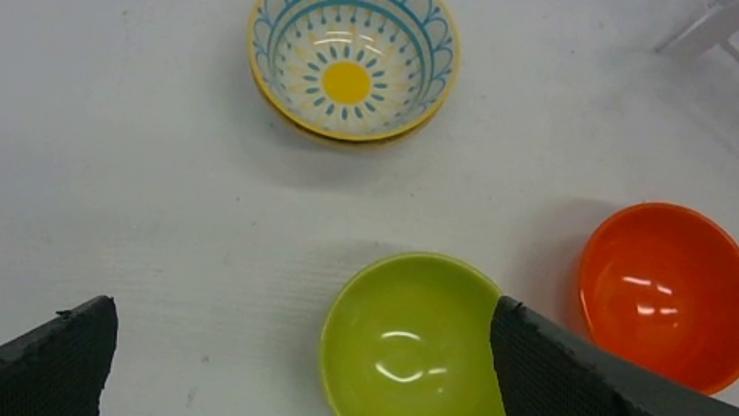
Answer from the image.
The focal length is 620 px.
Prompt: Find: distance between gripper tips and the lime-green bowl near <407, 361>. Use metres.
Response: It measures 0.220 m.

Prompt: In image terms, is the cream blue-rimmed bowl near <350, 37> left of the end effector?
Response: no

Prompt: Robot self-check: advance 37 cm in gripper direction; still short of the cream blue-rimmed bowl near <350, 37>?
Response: no

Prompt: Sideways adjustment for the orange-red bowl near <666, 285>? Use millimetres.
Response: I'd say 218 mm right.

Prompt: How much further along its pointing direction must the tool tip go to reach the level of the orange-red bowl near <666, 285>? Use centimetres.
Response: Around 15.0 cm to go.

